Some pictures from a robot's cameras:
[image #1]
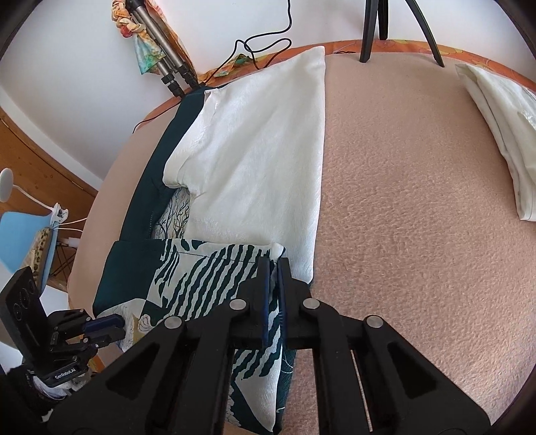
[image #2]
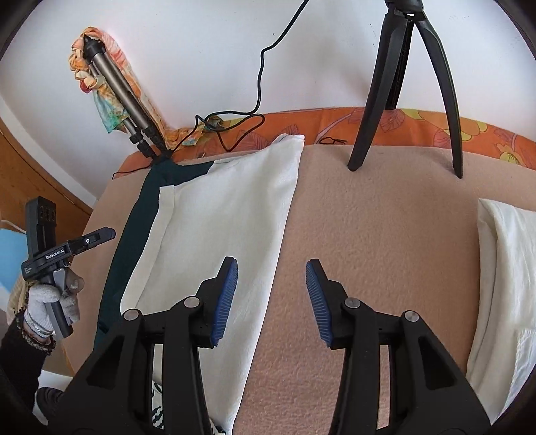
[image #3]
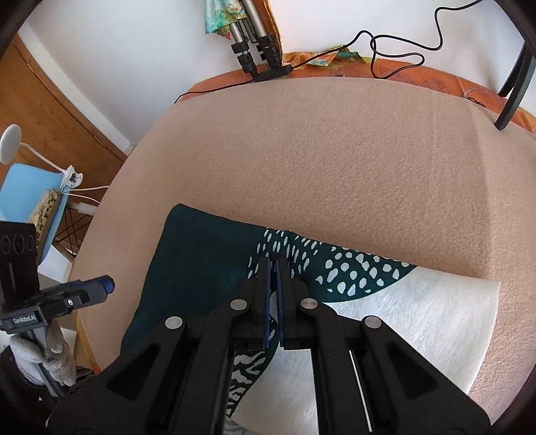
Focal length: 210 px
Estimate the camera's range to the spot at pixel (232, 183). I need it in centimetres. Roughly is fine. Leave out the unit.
20

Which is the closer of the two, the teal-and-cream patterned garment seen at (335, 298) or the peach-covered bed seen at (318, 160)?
teal-and-cream patterned garment

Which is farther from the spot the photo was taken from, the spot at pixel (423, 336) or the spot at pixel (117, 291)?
spot at pixel (117, 291)

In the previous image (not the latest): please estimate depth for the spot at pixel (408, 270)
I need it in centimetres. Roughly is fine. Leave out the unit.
13

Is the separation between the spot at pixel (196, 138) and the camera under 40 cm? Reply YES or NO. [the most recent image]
YES.

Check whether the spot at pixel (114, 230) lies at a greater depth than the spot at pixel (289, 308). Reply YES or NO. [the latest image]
YES.

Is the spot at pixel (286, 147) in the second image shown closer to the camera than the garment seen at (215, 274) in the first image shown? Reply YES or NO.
NO.

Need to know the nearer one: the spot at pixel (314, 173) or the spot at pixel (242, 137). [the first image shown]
spot at pixel (314, 173)

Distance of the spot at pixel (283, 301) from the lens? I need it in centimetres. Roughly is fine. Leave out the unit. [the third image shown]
8

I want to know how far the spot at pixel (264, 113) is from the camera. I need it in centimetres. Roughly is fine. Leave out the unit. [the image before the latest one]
31

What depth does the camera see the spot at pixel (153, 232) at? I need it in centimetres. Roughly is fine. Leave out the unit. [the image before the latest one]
21

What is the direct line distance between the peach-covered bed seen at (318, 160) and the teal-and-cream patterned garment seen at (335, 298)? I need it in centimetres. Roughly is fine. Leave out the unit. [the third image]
12

